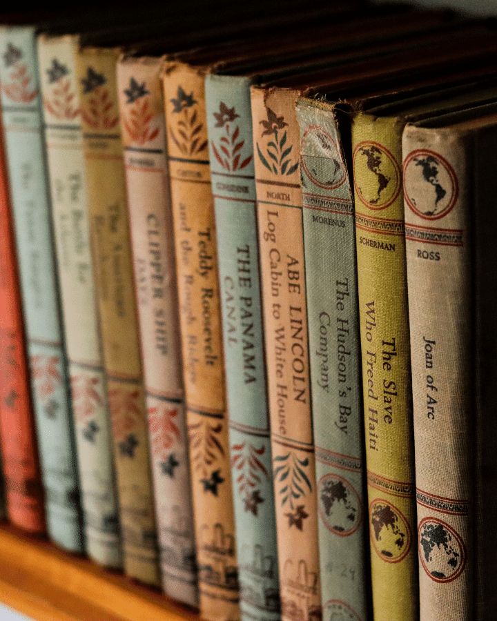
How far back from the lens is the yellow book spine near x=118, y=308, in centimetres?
56.8 cm
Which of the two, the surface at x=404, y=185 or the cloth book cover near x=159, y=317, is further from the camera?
The cloth book cover near x=159, y=317
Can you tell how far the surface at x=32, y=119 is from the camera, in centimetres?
57.2 cm
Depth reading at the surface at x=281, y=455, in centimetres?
52.7 cm
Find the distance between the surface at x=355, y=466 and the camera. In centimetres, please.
50.4 cm
